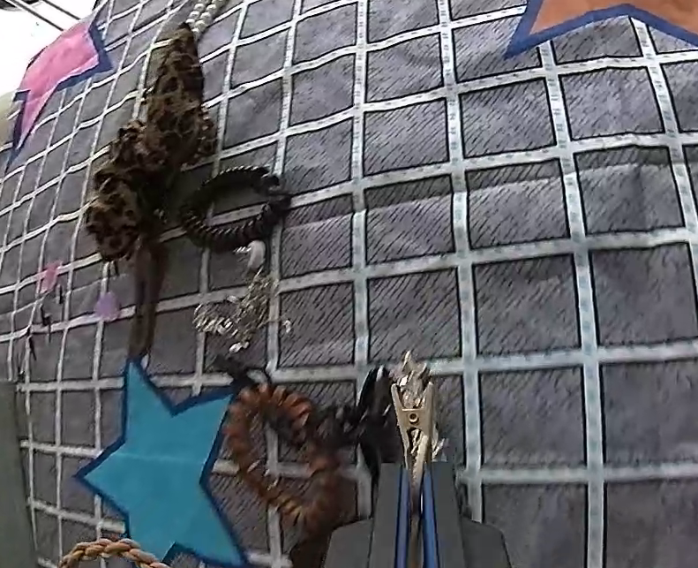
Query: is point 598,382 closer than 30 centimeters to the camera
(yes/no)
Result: yes
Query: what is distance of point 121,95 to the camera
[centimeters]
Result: approximately 35.1 centimeters
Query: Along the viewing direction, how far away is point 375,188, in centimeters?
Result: approximately 22.2 centimeters
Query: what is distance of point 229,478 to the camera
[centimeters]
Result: approximately 22.3 centimeters
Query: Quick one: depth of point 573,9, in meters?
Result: approximately 0.201 meters
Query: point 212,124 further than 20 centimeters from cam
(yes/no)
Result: yes
